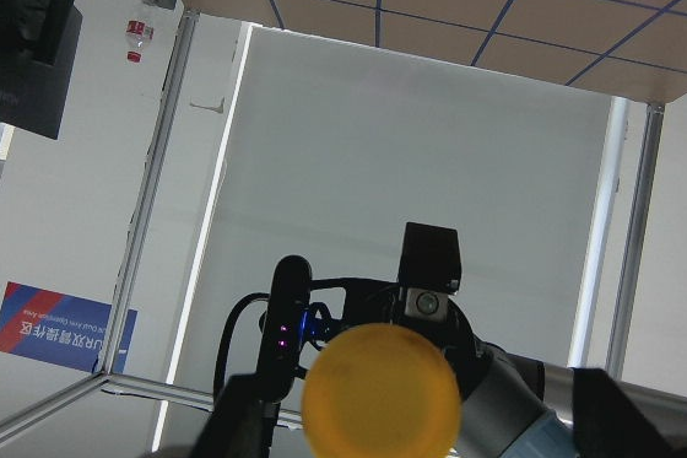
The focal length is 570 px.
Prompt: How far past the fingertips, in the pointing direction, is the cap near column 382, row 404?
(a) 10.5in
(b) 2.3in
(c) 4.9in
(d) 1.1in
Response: b

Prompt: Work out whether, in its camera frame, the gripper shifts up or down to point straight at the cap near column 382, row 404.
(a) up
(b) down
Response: b

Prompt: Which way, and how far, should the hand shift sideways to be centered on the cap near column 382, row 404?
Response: left: 0.3in

